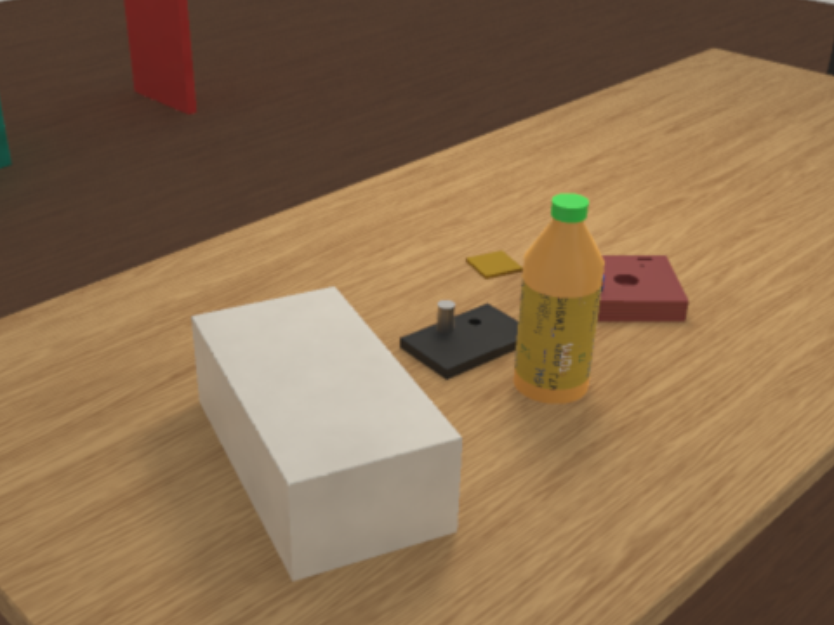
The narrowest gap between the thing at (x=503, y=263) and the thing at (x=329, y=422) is 23.2cm.
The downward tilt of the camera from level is 30°.
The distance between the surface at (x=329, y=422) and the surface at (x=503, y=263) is 44.9cm.
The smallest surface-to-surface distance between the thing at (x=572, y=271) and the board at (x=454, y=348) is 2.5cm.
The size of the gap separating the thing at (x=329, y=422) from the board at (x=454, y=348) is 7.1cm.
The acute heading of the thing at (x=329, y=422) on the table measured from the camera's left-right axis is 64°.
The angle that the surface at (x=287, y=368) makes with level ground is 0°.
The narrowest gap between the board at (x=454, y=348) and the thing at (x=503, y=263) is 6.9cm.
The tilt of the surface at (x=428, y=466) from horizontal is 90°.
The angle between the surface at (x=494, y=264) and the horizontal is 2°.
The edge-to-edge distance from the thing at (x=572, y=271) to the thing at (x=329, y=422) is 13.7cm.
